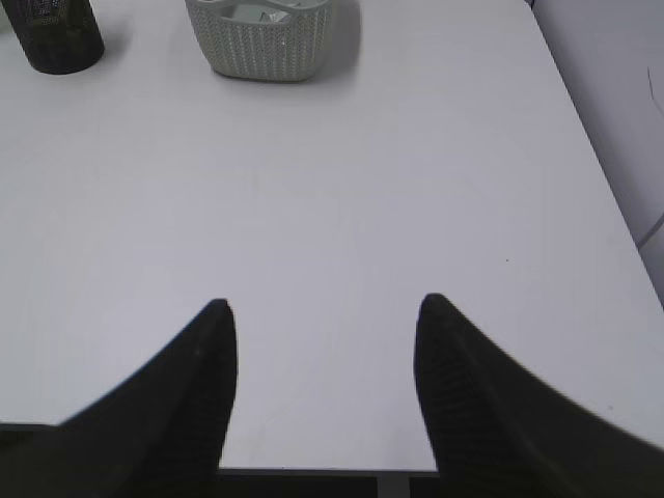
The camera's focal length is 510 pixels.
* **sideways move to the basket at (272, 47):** left 4.7cm
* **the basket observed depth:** 49.1cm
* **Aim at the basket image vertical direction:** up
